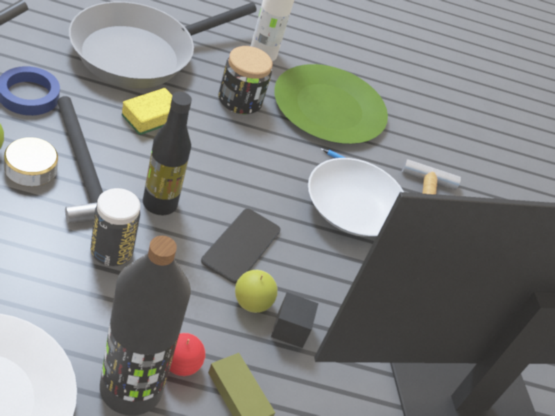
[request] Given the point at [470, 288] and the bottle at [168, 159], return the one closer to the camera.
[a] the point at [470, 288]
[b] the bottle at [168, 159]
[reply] a
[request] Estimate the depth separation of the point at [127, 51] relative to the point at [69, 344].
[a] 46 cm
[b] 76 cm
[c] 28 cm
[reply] a
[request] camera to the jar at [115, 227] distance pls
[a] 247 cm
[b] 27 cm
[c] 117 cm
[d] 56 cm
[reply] c
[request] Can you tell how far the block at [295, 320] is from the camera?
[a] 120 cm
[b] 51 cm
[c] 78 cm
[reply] a
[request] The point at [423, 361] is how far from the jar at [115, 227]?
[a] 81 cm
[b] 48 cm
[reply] b
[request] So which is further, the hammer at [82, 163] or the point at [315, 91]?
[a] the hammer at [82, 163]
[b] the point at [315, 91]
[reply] b
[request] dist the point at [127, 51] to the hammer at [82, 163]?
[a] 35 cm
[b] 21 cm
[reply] a
